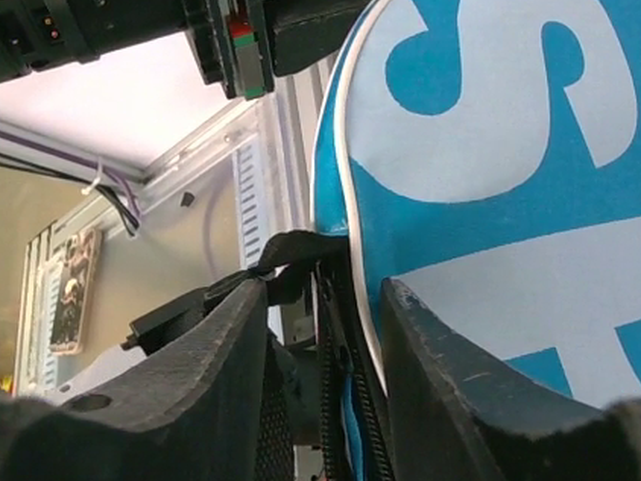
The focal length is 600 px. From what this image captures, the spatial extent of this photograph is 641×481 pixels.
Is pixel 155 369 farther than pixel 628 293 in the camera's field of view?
No

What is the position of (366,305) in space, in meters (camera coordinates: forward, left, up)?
(0.139, -0.011, -0.015)

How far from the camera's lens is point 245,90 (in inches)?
8.29

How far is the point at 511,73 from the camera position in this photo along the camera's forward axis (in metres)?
0.174

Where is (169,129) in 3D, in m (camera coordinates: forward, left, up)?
(0.634, 0.161, 0.119)

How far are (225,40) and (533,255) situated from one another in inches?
4.63

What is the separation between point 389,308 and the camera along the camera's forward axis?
12.1cm

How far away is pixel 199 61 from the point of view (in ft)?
0.682

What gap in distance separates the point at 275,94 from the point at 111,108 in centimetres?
17.1

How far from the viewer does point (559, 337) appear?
15.1 cm

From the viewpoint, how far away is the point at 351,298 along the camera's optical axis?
14.4 centimetres

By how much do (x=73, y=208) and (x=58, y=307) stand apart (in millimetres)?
135

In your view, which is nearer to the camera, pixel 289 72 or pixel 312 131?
pixel 289 72

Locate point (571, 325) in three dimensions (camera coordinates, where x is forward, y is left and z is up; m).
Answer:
(0.154, -0.065, -0.022)

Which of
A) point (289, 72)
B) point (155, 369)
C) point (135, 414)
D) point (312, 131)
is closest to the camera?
point (135, 414)

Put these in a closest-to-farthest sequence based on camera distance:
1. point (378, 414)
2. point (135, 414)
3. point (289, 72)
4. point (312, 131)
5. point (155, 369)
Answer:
1. point (135, 414)
2. point (155, 369)
3. point (378, 414)
4. point (289, 72)
5. point (312, 131)

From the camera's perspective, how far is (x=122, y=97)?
58.0cm

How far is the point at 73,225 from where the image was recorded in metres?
0.777

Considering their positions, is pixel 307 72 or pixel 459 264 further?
pixel 307 72

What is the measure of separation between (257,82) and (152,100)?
1.369 feet

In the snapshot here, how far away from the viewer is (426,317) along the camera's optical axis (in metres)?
0.113

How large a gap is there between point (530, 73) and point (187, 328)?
0.225 meters

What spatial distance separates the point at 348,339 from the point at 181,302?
214 mm
